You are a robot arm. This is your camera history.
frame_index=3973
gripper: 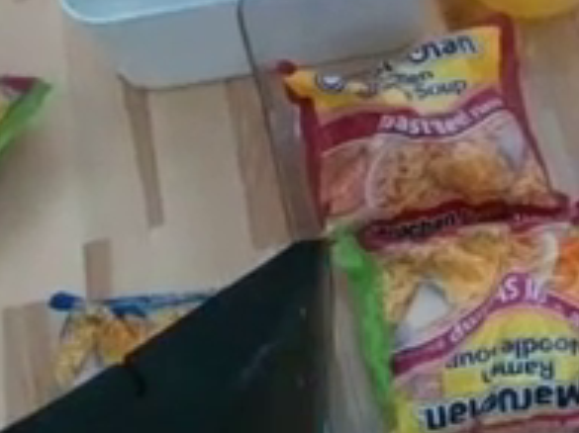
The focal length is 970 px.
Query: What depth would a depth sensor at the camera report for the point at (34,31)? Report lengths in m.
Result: The camera is 0.598 metres from the point at (34,31).
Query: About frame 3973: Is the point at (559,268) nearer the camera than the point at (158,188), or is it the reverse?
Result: The point at (559,268), it seems.
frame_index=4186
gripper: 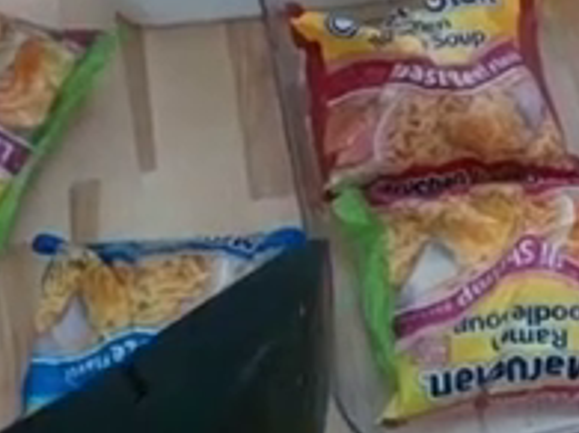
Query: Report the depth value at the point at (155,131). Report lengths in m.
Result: Looks like 0.511 metres.
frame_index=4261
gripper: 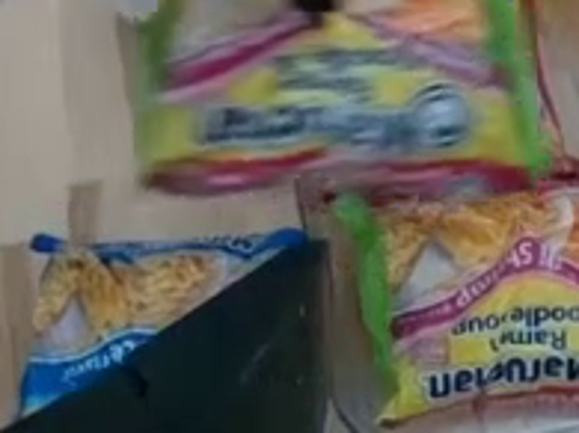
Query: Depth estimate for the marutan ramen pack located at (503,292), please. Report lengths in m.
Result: Roughly 0.403 metres from the viewpoint.
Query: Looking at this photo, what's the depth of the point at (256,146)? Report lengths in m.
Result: The point at (256,146) sits about 0.315 metres away.
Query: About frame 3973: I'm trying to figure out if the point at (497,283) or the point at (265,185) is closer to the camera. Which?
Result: The point at (497,283) is nearer.
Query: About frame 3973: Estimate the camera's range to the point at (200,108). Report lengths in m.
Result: Around 0.561 metres.
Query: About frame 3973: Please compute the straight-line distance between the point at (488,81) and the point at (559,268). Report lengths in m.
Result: Around 0.107 metres.
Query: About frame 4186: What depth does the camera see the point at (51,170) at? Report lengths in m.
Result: Estimated at 0.508 metres.
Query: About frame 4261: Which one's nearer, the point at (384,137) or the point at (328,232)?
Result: The point at (384,137) sits closer.
